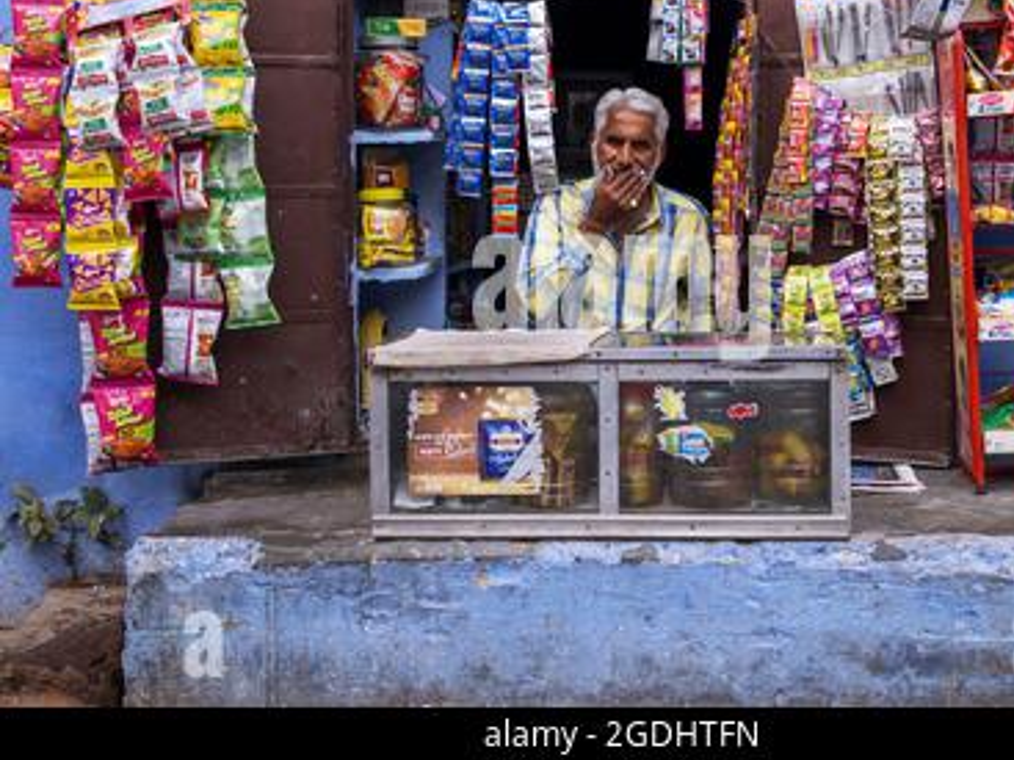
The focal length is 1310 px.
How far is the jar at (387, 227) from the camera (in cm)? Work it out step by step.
Edges: (387, 187), (387, 266)
True size ≈ 29.9 cm
Apparent size = 266 − 187 = 79 px
Distance from the camera = focal length × true size ÷ apparent size = 1310 × 29.9 ÷ 79 = 495.8 cm
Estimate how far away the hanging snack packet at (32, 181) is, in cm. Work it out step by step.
Edges: (36, 141), (36, 212)
True size ≈ 23.0 cm
Apparent size = 212 − 141 = 71 px
Distance from the camera = focal length × true size ÷ apparent size = 1310 × 23.0 ÷ 71 = 424.4 cm
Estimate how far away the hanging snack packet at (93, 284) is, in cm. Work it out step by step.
Edges: (93, 250), (93, 311)
True size ≈ 19.8 cm
Apparent size = 311 − 250 = 61 px
Distance from the camera = focal length × true size ÷ apparent size = 1310 × 19.8 ÷ 61 = 425.2 cm
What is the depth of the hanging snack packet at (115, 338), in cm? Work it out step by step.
Edges: (128, 299), (128, 378)
True size ≈ 26.3 cm
Apparent size = 378 − 299 = 79 px
Distance from the camera = focal length × true size ÷ apparent size = 1310 × 26.3 ÷ 79 = 436.1 cm
